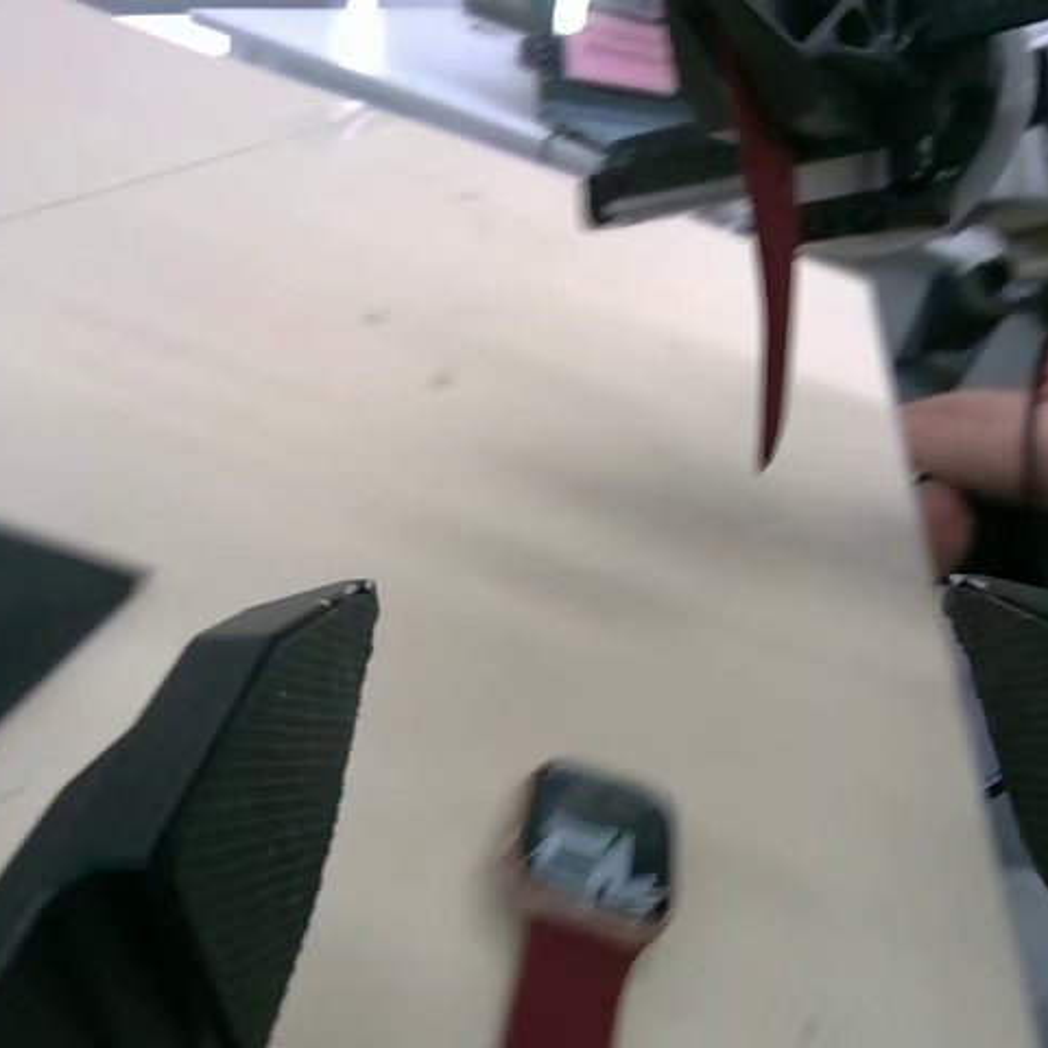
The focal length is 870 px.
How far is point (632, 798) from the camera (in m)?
0.19
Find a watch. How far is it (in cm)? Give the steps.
Pixel: (588, 861)
Opposite edges: (513, 903), (672, 905)
Apparent size = √((672 - 513)² + (905 - 903)²) = 159 px
Real size ≈ 3.3 cm
Distance from the camera = focal length × real size / apparent size = 870 × 3.3 / 159 = 18.1 cm
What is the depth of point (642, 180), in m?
0.25
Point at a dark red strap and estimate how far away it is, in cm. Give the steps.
Pixel: (573, 972)
Opposite edges: (518, 982), (618, 1004)
Apparent size = √((618 - 518)² + (1004 - 982)²) = 102 px
Real size ≈ 2.0 cm
Distance from the camera = focal length × real size / apparent size = 870 × 2.0 / 102 = 17.1 cm
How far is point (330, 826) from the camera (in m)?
0.09
